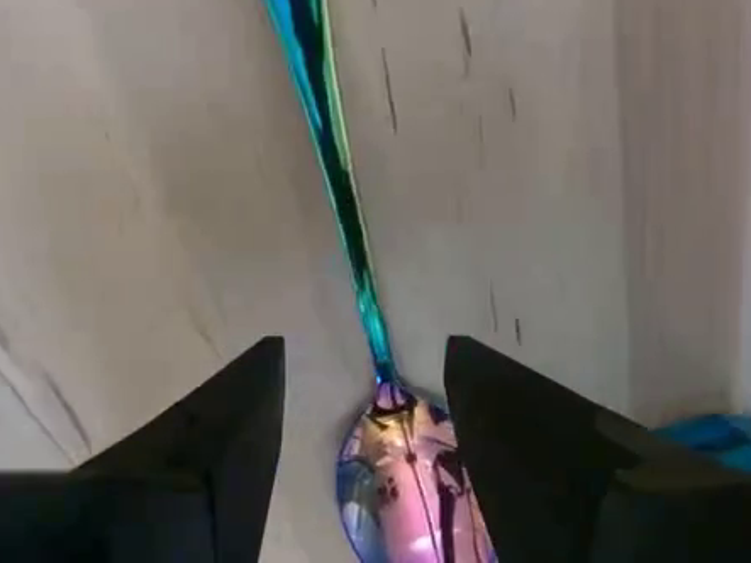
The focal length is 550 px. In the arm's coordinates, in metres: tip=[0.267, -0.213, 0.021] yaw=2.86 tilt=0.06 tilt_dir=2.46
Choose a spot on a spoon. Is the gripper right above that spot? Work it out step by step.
Spoon: at (341, 207)
Spot straight below the gripper: (349, 300)
Offset right in the image ≈ -0.003 m
Offset up in the image ≈ 0.023 m
Image right, in the arm's axes = (cos(yaw), sin(yaw)) = (cos(2.86), sin(2.86)) = (-0.961, 0.278)
Image up, in the arm's axes = (-sin(yaw), cos(yaw)) = (-0.278, -0.961)
Move = offset right * image right + offset up * image up = -0.003 * (-0.961, 0.278) + 0.023 * (-0.278, -0.961) = (-0.004, -0.023) m
Goal = tip + move = (0.267, -0.213) + (-0.004, -0.023) = (0.263, -0.236) m
Distance to move = sqrt((-0.004)^2 + (-0.023)^2) = 0.023 m
Lined up (within 0.02 m)? 0.023 >= 0.02, so no
